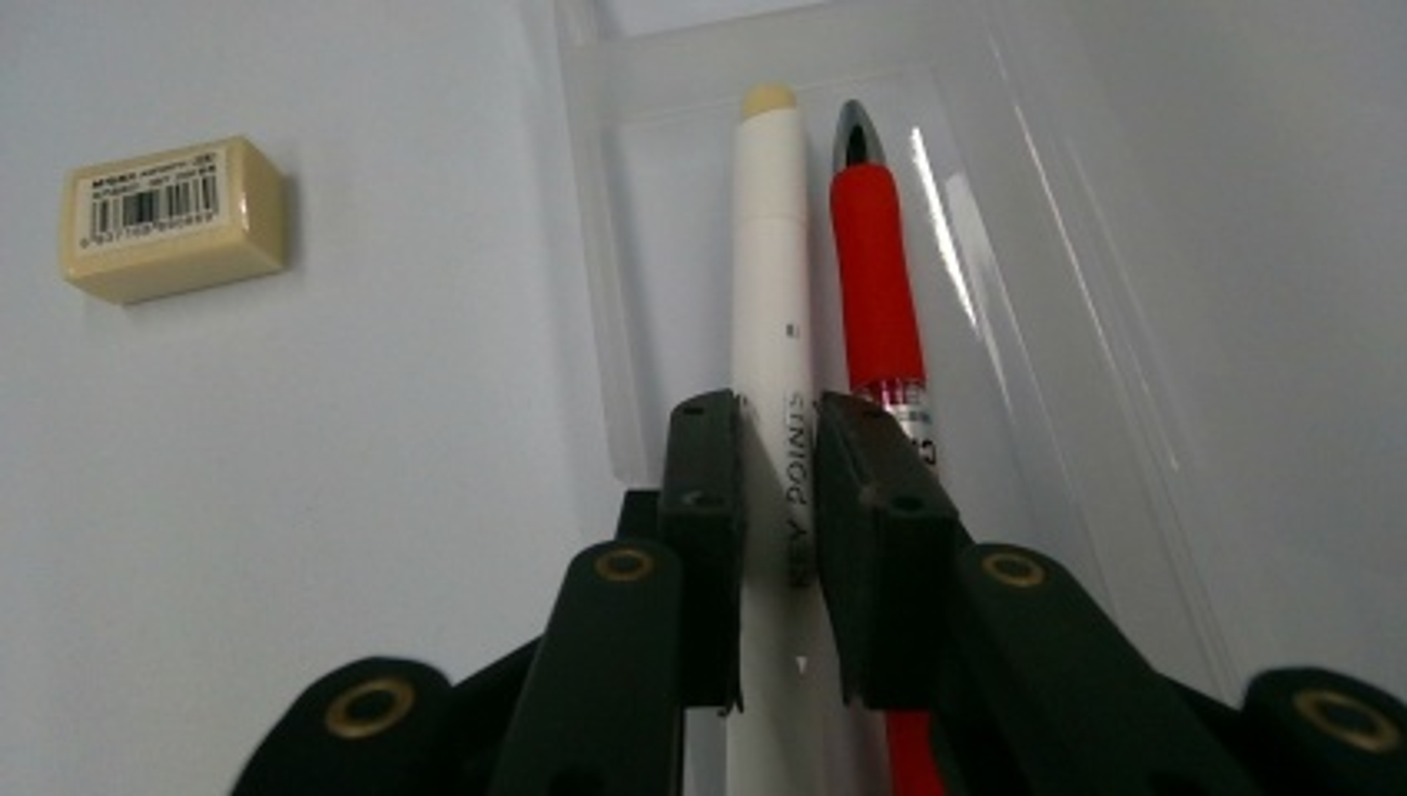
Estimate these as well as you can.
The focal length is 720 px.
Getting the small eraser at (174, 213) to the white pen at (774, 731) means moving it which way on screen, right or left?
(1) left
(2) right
2
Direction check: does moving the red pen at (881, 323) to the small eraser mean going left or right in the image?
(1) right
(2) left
2
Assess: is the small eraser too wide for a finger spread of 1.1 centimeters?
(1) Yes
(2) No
1
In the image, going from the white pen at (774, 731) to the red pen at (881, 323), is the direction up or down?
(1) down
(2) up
2
